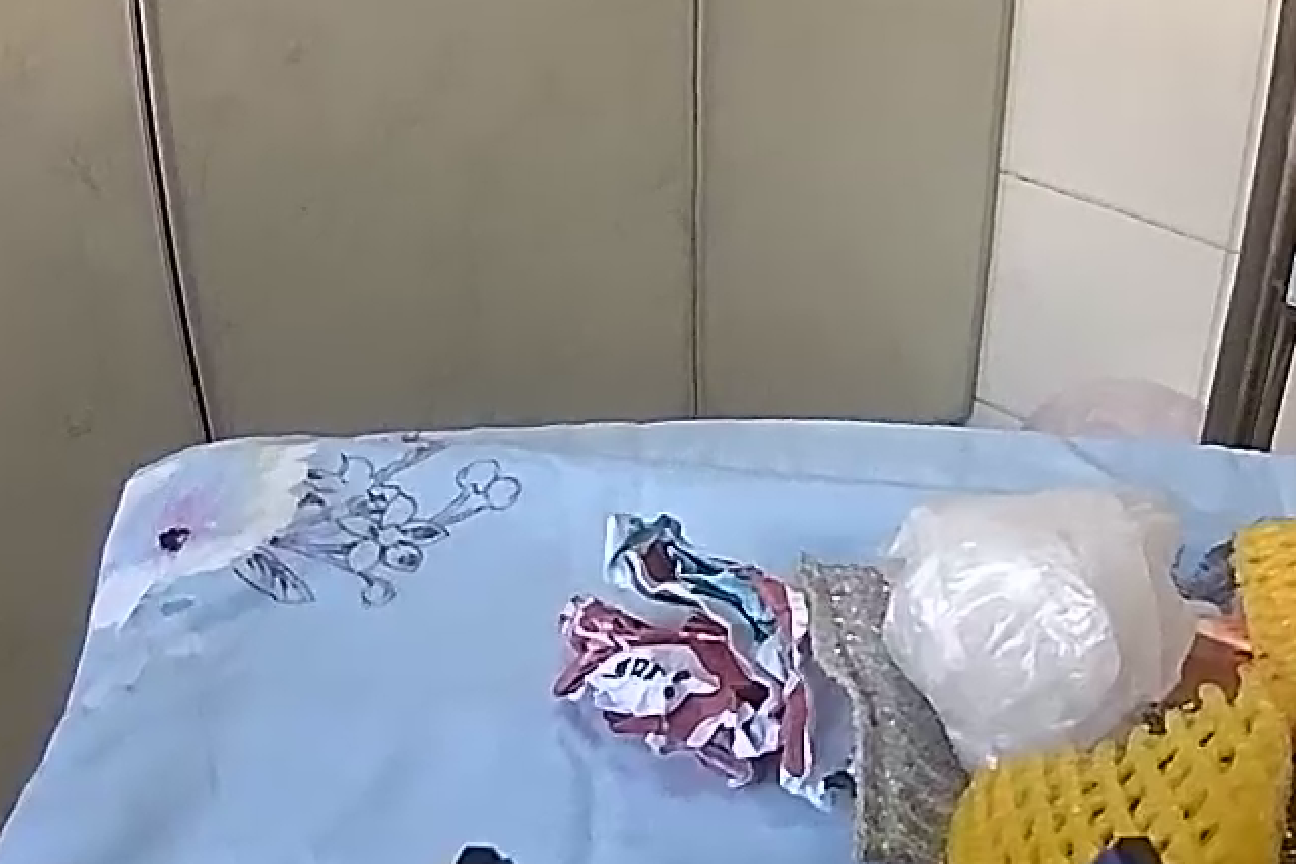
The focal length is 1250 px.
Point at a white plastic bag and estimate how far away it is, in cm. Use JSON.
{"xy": [1043, 621], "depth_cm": 21.8}
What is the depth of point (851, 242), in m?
1.045
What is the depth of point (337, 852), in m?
0.257
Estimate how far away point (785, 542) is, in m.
0.353
